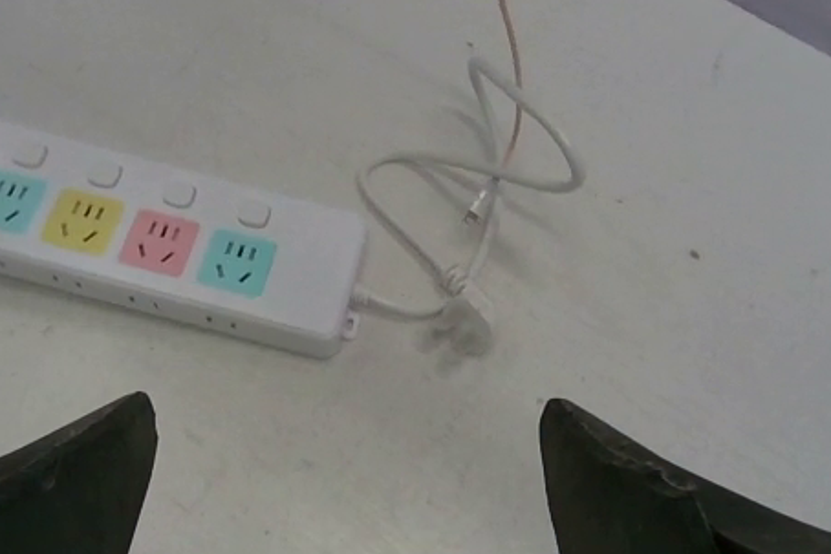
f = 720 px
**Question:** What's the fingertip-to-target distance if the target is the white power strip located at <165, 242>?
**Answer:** That's about 10.4 inches.

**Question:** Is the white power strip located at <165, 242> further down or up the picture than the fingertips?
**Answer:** The white power strip located at <165, 242> is further up in the picture.

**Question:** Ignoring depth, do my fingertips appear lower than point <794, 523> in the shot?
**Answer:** No.

